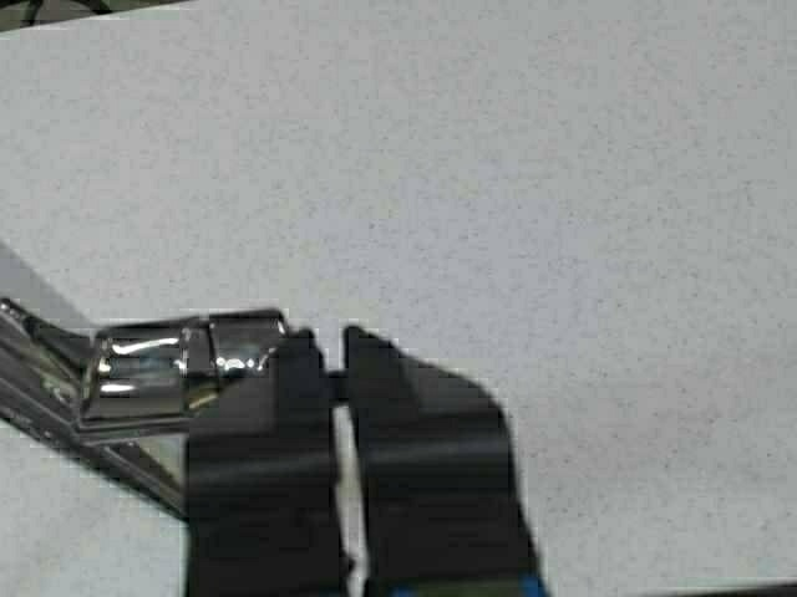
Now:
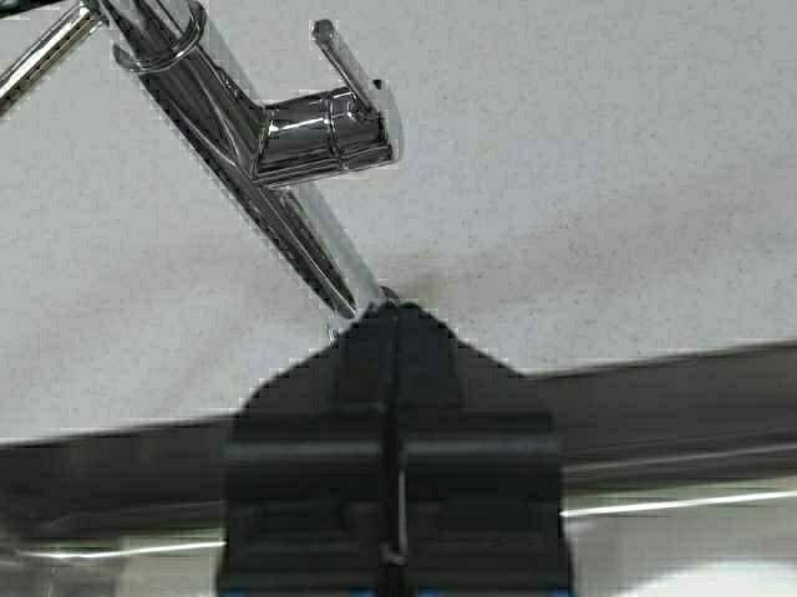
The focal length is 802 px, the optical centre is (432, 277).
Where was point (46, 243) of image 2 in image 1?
out of view
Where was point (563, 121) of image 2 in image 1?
[393, 288]
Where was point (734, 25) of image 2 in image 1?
[588, 174]
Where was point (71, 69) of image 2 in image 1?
out of view
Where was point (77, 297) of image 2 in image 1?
out of view
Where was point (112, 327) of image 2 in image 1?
out of view
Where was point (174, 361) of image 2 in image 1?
out of view
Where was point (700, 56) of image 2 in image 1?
[551, 212]
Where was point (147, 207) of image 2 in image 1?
out of view
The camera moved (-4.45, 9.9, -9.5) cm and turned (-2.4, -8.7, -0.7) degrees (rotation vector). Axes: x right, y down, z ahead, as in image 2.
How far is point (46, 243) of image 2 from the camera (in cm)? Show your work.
In image 1: out of view, so can't triangulate
Depth by eye ≈ 65.0 cm
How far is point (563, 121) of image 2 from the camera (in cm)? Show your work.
In image 1: (393, 288)
Lens distortion: small
With the camera's turn undone = (393, 288) rotated by (2.4, 8.7, 0.7) degrees = (515, 255)
Parallax in y = 255 - 121 = 134 px
Pixels from centre = 255 - 277 = -22 px
Depth = (focal length * move down - pixels from centre * move ahead) / parallax = (802 * 9.9 - (-22) * (-9.5)) / 134 = (7939.8 - 209) / 134 = 7730.8 / 134 = 57.7 cm
